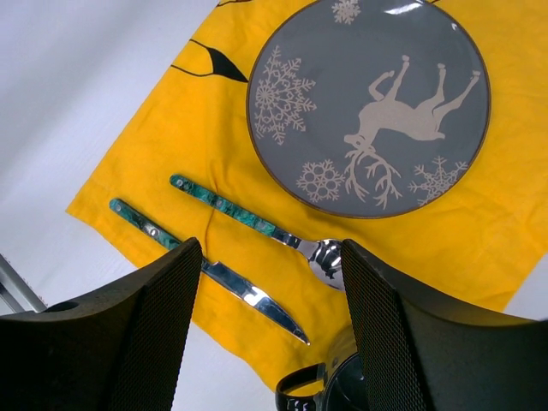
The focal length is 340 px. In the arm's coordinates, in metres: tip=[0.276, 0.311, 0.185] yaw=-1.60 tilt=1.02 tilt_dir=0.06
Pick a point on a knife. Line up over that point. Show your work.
Knife: at (231, 280)
Spot straight below the gripper: (296, 249)
Error right in the picture ~ -0.060 m
Error up in the picture ~ -0.030 m
Picture right, in the arm's axes = (cos(yaw), sin(yaw)) = (cos(-1.60), sin(-1.60)) = (-0.029, -1.000)
Picture up, in the arm's axes = (-sin(yaw), cos(yaw)) = (1.000, -0.029)
Move = error right * picture right + error up * picture up = -0.060 * (-0.029, -1.000) + (-0.030) * (1.000, -0.029) = (-0.028, 0.061) m
Target = tip + move = (0.276, 0.311) + (-0.028, 0.061) = (0.248, 0.372) m
Distance to move = sqrt((-0.028)**2 + 0.061**2) = 0.067 m
Lined up before moving (within 0.02 m)? 0.067 >= 0.02, so no
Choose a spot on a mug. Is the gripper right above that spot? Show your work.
Mug: at (343, 393)
Spot straight below the gripper: (296, 249)
Error right in the picture ~ 0.042 m
Error up in the picture ~ -0.124 m
Picture right, in the arm's axes = (cos(yaw), sin(yaw)) = (cos(-1.60), sin(-1.60)) = (-0.029, -1.000)
Picture up, in the arm's axes = (-sin(yaw), cos(yaw)) = (1.000, -0.029)
Move = error right * picture right + error up * picture up = 0.042 * (-0.029, -1.000) + (-0.124) * (1.000, -0.029) = (-0.125, -0.038) m
Target = tip + move = (0.276, 0.311) + (-0.125, -0.038) = (0.151, 0.273) m
Distance to move = sqrt((-0.125)**2 + (-0.038)**2) = 0.131 m
Lined up (within 0.02 m)? 0.131 >= 0.02, so no
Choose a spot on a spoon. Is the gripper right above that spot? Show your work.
Spoon: at (322, 254)
Spot straight below the gripper: (296, 249)
Error right in the picture ~ 0.023 m
Error up in the picture ~ -0.005 m
Picture right, in the arm's axes = (cos(yaw), sin(yaw)) = (cos(-1.60), sin(-1.60)) = (-0.029, -1.000)
Picture up, in the arm's axes = (-sin(yaw), cos(yaw)) = (1.000, -0.029)
Move = error right * picture right + error up * picture up = 0.023 * (-0.029, -1.000) + (-0.005) * (1.000, -0.029) = (-0.006, -0.023) m
Target = tip + move = (0.276, 0.311) + (-0.006, -0.023) = (0.270, 0.288) m
Distance to move = sqrt((-0.006)**2 + (-0.023)**2) = 0.024 m
Lined up (within 0.02 m)? 0.024 >= 0.02, so no
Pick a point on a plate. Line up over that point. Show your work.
Plate: at (370, 100)
Spot straight below the gripper: (296, 249)
Error right in the picture ~ 0.069 m
Error up in the picture ~ 0.137 m
Picture right, in the arm's axes = (cos(yaw), sin(yaw)) = (cos(-1.60), sin(-1.60)) = (-0.029, -1.000)
Picture up, in the arm's axes = (-sin(yaw), cos(yaw)) = (1.000, -0.029)
Move = error right * picture right + error up * picture up = 0.069 * (-0.029, -1.000) + 0.137 * (1.000, -0.029) = (0.135, -0.073) m
Target = tip + move = (0.276, 0.311) + (0.135, -0.073) = (0.411, 0.238) m
Distance to move = sqrt(0.135**2 + (-0.073)**2) = 0.153 m
Lined up before moving (within 0.02 m)? 0.153 >= 0.02, so no
